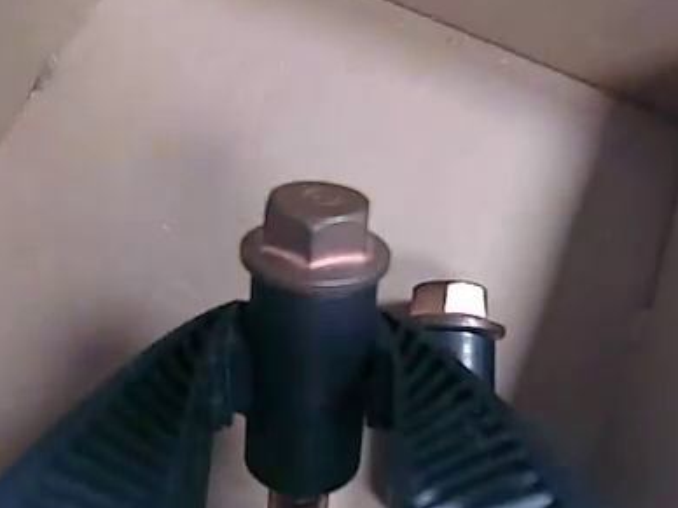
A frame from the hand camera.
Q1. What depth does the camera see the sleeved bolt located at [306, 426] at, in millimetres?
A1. Around 125 mm

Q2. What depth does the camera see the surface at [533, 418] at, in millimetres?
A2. Around 164 mm

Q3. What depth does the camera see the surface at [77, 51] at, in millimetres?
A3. Around 186 mm

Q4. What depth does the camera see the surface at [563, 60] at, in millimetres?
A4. Around 190 mm

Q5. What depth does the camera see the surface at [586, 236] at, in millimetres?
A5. Around 180 mm

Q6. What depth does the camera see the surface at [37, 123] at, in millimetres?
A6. Around 179 mm

